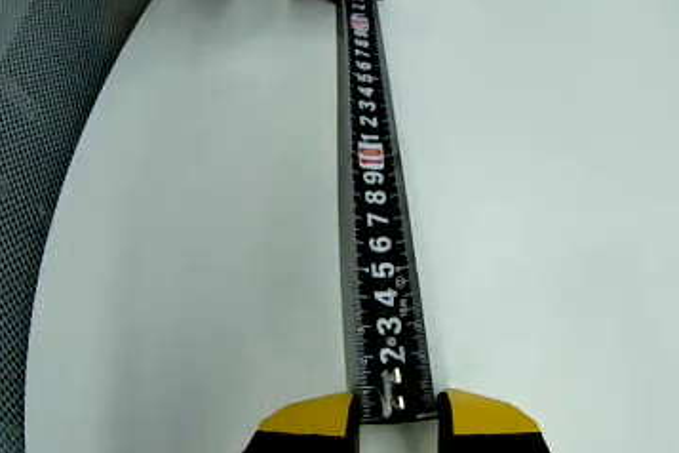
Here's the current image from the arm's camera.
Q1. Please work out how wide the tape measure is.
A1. 0.025 m

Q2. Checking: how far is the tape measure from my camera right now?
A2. 0.117 m

